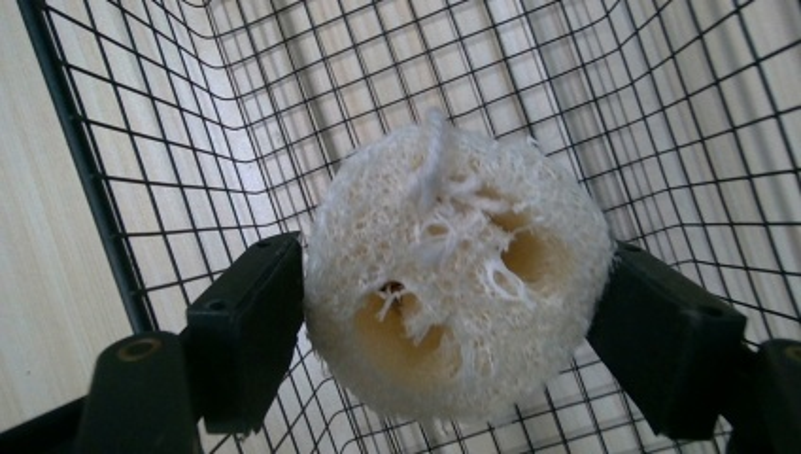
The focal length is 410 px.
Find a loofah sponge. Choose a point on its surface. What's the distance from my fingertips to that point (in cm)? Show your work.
Where the fingertips would meet: pixel (432, 250), depth ~ 11.2 cm
Loofah sponge: pixel (460, 241), depth ~ 6.7 cm
Forward = object depth - fingertip depth = 6.7 - 11.2 = -4.5 cm
Right of the fingertips ~ 0.1 cm
Down from the fingertips ~ -0.4 cm
Distance = sqrt(forward**2 + right**2 + down**2) = sqrt((-4.5)**2 + 0.1**2 + (-0.4)**2) = 4.5 cm
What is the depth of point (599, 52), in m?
0.150
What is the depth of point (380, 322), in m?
0.072
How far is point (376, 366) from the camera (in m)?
0.072
